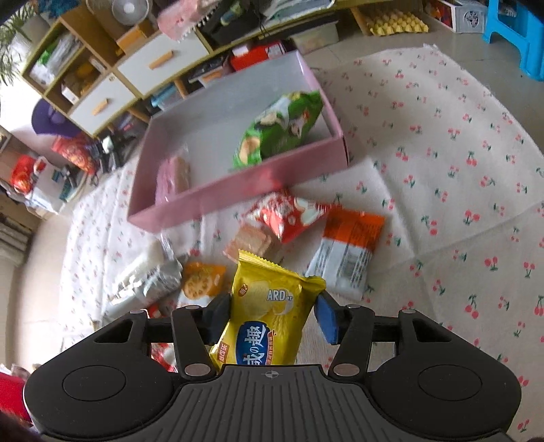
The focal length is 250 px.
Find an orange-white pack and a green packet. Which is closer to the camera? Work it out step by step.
Orange-white pack: at (340, 260), depth ~ 19.6 cm
Green packet: at (288, 120), depth ~ 23.2 cm
Depths: 19.6 < 23.2
Answer: orange-white pack
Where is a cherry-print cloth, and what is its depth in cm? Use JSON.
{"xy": [442, 160], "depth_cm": 20.0}
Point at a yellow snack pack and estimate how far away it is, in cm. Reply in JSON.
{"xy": [272, 300], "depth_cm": 12.9}
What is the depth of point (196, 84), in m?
1.015
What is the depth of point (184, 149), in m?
0.319
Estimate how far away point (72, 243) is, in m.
0.409
